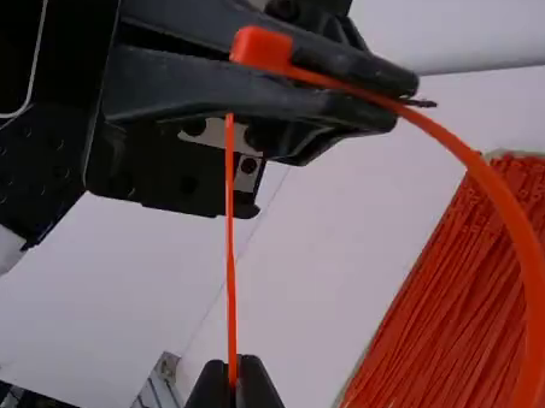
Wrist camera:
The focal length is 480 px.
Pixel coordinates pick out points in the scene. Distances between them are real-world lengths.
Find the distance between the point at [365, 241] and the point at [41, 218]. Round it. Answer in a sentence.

The vector from the point at [365, 241] to the point at [41, 218] has a length of 0.51 m.

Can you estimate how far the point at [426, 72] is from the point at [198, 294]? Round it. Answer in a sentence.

From the point at [198, 294] to the point at [426, 72] it is 0.56 m.

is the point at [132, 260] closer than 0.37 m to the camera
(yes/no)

no

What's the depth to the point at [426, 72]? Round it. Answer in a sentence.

From the lens, the point at [426, 72] is about 0.78 m away.

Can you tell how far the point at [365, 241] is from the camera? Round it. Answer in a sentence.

The camera is separated from the point at [365, 241] by 0.66 m.

